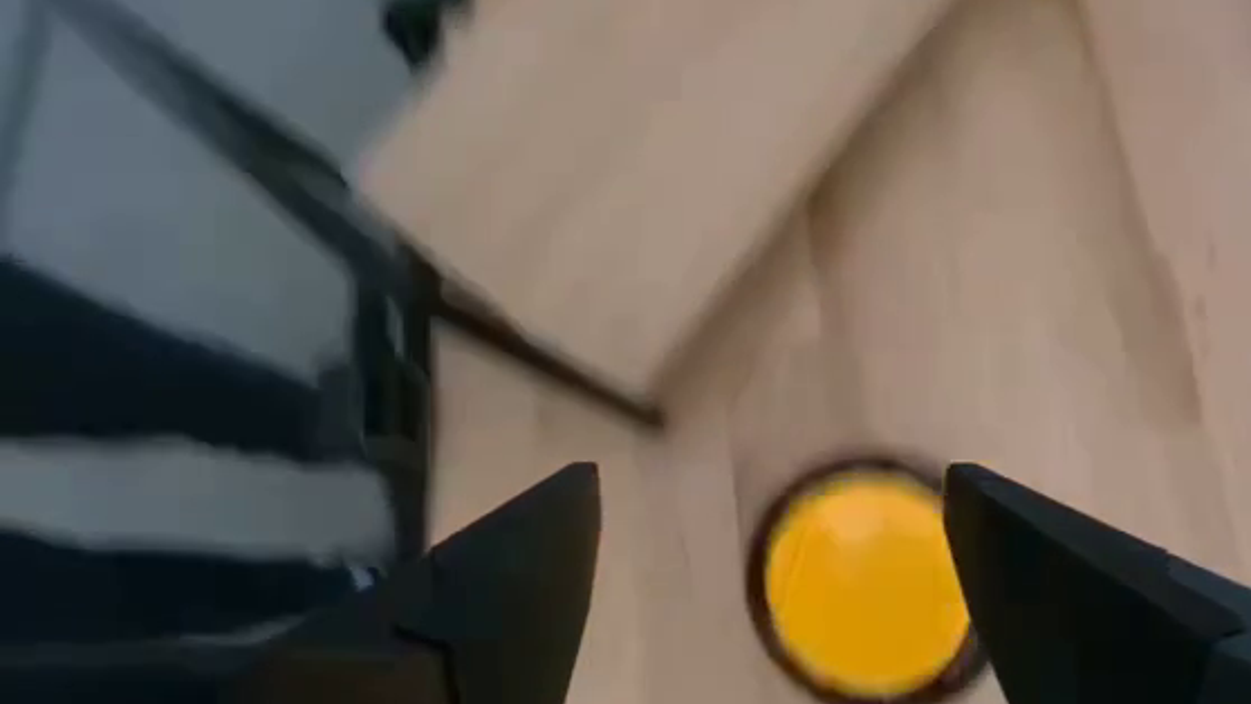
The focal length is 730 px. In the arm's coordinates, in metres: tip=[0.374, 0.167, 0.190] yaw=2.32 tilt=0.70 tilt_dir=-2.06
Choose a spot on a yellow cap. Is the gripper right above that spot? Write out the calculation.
Yellow cap: at (859, 581)
Going straight down, the gripper lands at: (833, 524)
Error right in the image ~ 0.006 m
Error up in the image ~ -0.013 m
Image right, in the arm's axes = (cos(yaw), sin(yaw)) = (cos(2.32), sin(2.32)) = (-0.681, 0.732)
Image up, in the arm's axes = (-sin(yaw), cos(yaw)) = (-0.732, -0.681)
Move = error right * image right + error up * image up = 0.006 * (-0.681, 0.732) + (-0.013) * (-0.732, -0.681) = (0.005, 0.013) m
Target = tip + move = (0.374, 0.167) + (0.005, 0.013) = (0.379, 0.180) m
Distance to move = sqrt(0.005**2 + 0.013**2) = 0.014 m
Lined up (within 0.02 m)? 0.014 < 0.02, so yes
